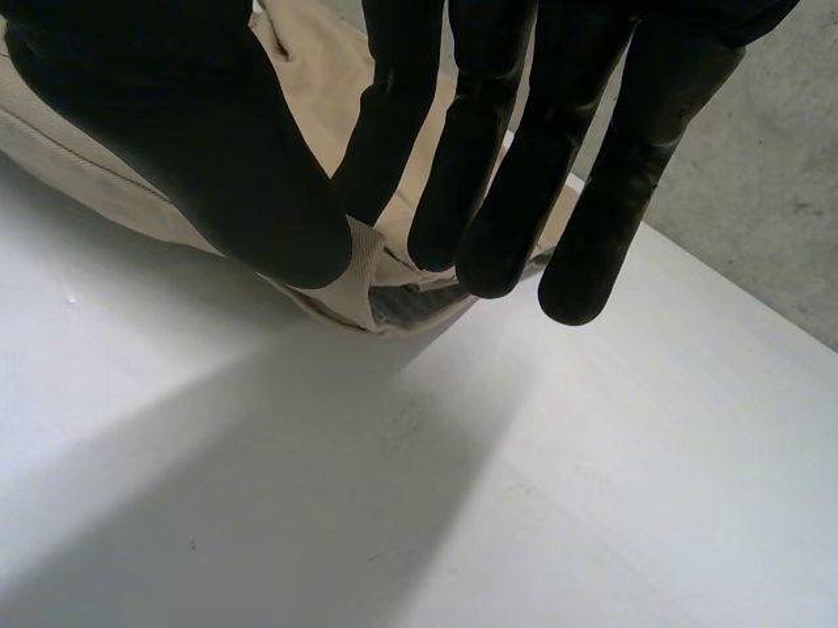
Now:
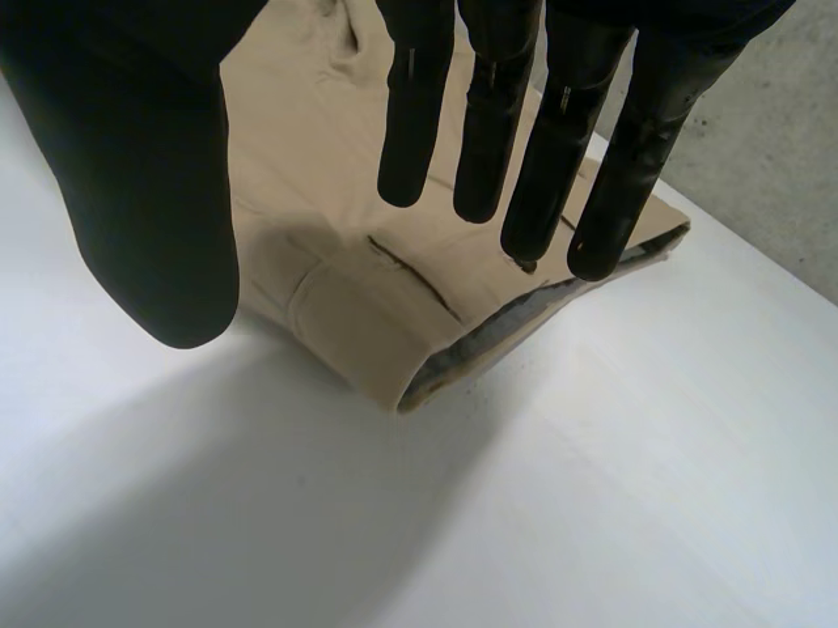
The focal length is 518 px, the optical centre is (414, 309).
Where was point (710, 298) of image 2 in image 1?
[647, 303]
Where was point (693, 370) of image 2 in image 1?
[634, 379]
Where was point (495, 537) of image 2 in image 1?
[424, 587]
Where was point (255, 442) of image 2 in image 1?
[133, 504]
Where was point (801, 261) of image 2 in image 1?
[730, 262]
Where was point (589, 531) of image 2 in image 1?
[531, 568]
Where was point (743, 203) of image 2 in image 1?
[673, 208]
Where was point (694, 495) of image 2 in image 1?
[641, 512]
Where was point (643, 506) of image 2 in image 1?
[588, 532]
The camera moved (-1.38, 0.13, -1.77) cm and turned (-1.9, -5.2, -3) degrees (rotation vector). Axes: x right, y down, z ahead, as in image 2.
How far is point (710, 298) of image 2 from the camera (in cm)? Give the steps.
Same point in image 1: (647, 303)
Lens distortion: small
With the camera's turn undone = (647, 303) rotated by (1.9, 5.2, 3) degrees = (707, 299)
Disparity in x = 707 - 710 = -3 px, too small to triangulate
Depth: about 40.5 cm
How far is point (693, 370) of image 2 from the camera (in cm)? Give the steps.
Same point in image 1: (634, 379)
Lens distortion: small
With the camera's turn undone = (634, 379) rotated by (1.9, 5.2, 3) degrees = (687, 377)
Disparity in y = 377 - 370 = 7 px, too small to triangulate
Depth: about 30.0 cm
